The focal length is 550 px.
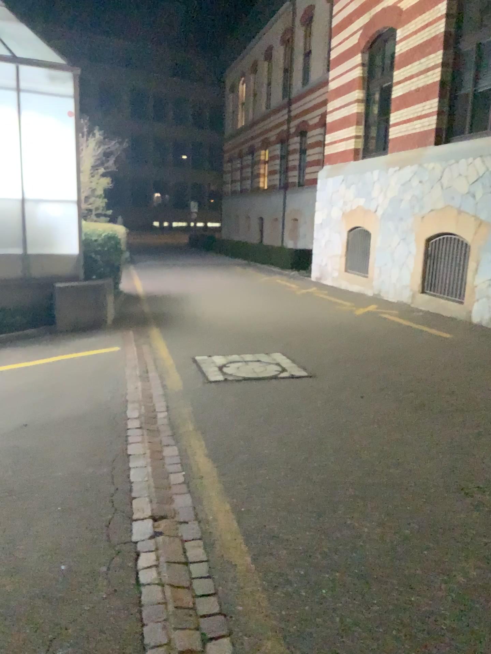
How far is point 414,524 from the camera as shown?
9.14 ft

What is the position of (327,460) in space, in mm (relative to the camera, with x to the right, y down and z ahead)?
(538, 911, 3549)

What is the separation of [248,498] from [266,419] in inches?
48.8

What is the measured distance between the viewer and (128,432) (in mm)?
3881

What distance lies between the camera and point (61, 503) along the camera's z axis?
9.64 feet

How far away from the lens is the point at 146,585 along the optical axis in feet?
7.48

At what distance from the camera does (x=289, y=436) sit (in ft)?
12.9

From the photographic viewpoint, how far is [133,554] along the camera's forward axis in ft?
8.16

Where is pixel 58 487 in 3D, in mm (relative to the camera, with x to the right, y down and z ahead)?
(-1055, 957, 3104)

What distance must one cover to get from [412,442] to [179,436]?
1.64 m

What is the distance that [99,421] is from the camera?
4.08 meters

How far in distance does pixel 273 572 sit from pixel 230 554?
0.77 feet

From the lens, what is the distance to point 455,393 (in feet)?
15.9

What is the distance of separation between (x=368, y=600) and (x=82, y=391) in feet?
10.6

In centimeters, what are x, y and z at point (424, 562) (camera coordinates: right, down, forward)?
(81, 110, 247)

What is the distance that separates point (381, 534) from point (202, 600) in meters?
0.98

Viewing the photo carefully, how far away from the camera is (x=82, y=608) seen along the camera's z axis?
7.05ft
